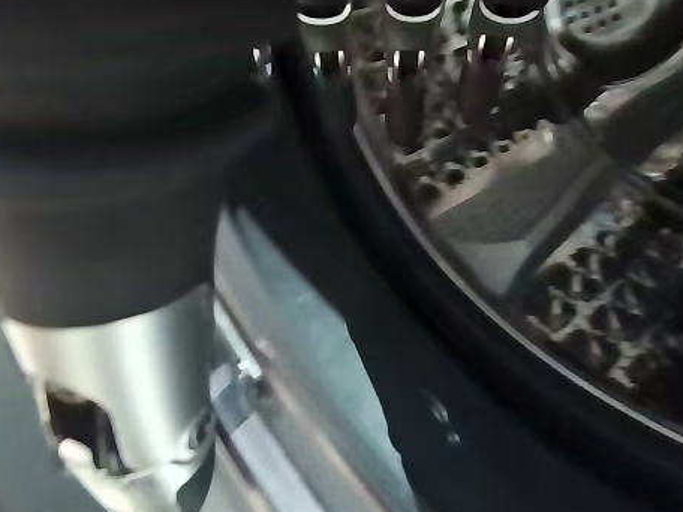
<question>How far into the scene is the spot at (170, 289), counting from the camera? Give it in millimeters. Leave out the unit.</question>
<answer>75</answer>
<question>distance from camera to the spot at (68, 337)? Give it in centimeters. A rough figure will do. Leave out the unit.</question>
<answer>7</answer>
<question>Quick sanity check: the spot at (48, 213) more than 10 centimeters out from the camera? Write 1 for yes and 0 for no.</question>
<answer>0</answer>
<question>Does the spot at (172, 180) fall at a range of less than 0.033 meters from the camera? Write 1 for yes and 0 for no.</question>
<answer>0</answer>
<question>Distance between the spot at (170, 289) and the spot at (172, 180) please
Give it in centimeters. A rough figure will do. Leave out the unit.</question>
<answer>2</answer>
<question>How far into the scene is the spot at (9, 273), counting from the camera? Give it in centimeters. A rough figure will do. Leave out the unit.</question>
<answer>6</answer>
